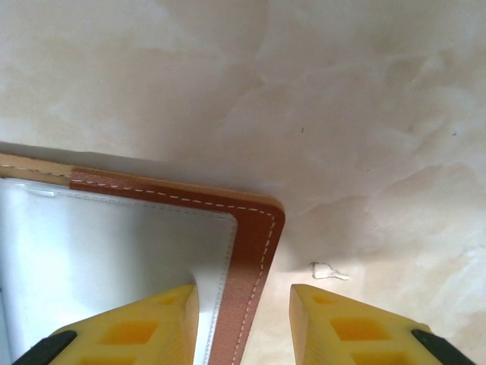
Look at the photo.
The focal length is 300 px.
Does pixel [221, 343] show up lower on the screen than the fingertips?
Yes.
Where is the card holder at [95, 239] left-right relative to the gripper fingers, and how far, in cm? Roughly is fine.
From here, 4 cm left.
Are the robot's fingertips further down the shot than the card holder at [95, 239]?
Yes.
